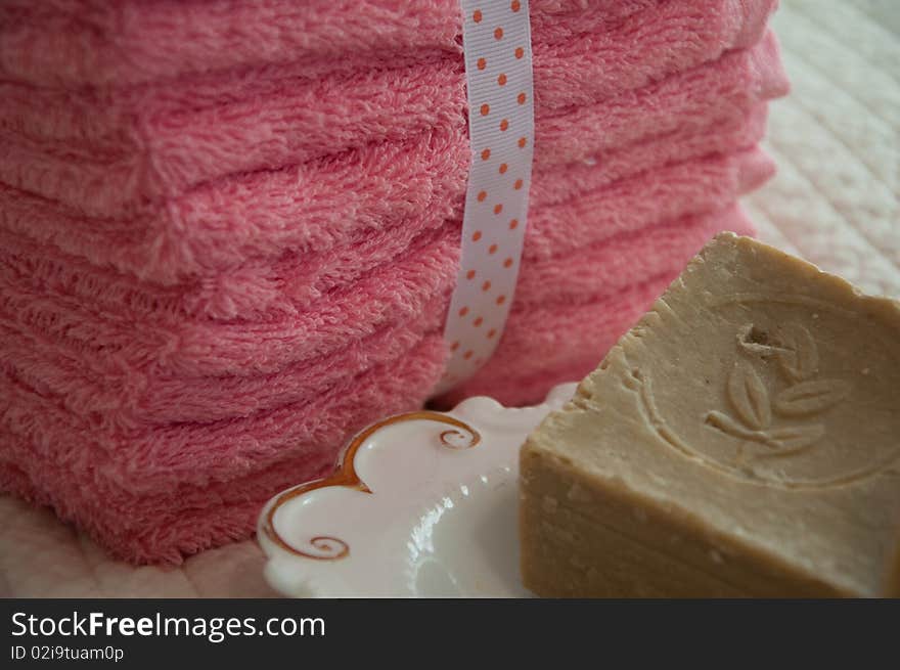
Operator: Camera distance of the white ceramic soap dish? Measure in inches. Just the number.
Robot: 16.5
